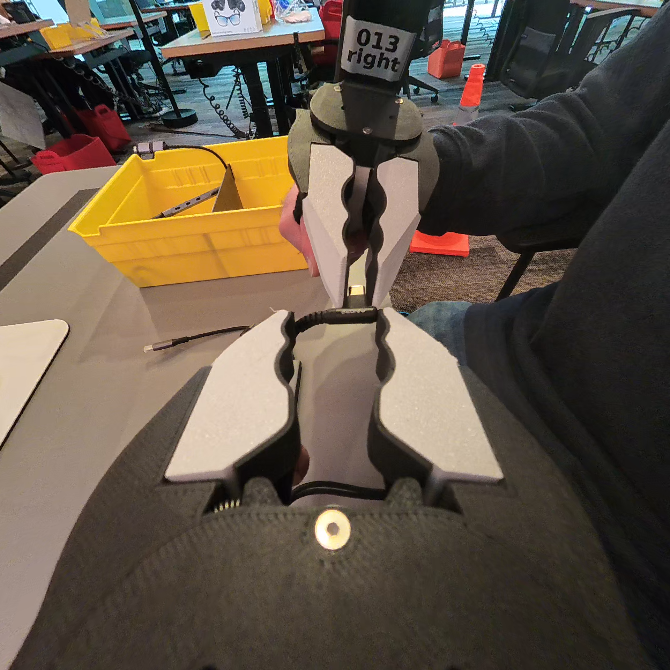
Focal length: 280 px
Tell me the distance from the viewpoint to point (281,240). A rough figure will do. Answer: About 14 inches.
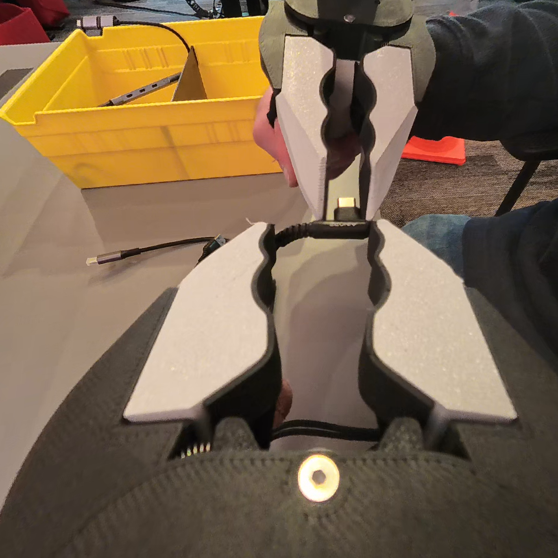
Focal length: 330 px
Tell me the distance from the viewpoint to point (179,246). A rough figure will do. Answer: About 14 inches.
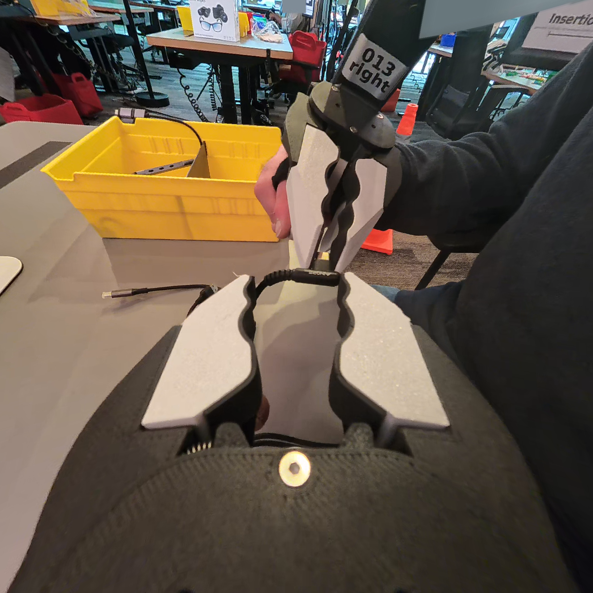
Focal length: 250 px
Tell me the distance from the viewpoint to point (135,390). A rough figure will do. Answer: About 3 inches.
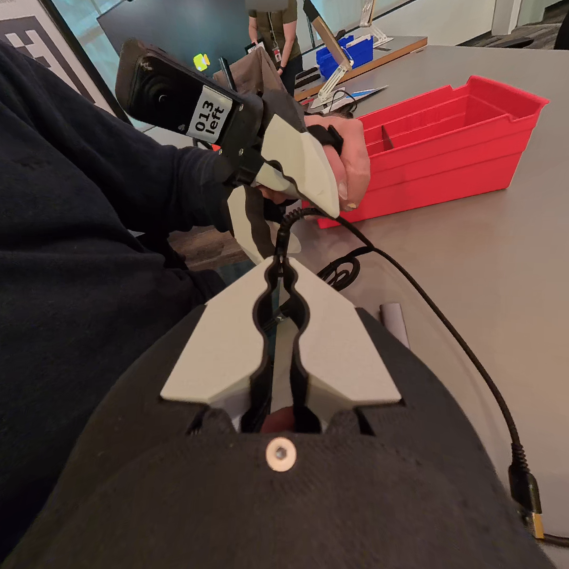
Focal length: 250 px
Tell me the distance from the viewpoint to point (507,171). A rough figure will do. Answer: About 13 inches.
